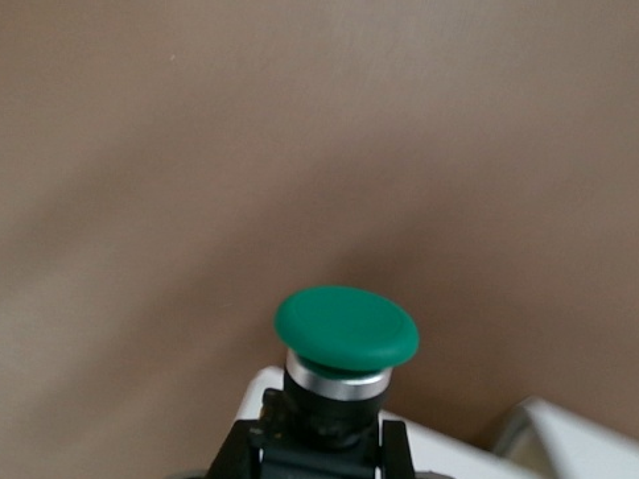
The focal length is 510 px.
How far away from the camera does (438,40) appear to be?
308mm

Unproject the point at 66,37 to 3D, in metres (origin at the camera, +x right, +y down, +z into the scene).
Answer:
(-0.157, -0.125, 0.334)

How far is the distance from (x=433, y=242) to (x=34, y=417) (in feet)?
1.116

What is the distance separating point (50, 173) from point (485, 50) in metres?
0.293

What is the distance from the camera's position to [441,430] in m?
0.373

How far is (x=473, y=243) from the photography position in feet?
1.099

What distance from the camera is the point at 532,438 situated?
1.045 ft

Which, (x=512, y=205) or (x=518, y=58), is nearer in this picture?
(x=518, y=58)

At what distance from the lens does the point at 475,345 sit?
35.3 centimetres

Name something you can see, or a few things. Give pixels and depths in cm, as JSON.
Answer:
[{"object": "button", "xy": [346, 342], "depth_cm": 12.7}]

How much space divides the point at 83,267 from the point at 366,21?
0.833 ft

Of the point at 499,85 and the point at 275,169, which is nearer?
the point at 499,85

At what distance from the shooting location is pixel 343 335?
0.129 metres

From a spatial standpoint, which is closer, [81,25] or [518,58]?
[518,58]

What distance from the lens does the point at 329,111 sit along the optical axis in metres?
0.326

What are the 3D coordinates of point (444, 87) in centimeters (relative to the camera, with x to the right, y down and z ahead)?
(7.7, -9.3, 31.4)

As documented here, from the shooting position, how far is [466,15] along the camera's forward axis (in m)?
0.302

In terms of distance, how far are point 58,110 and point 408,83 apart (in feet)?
0.741
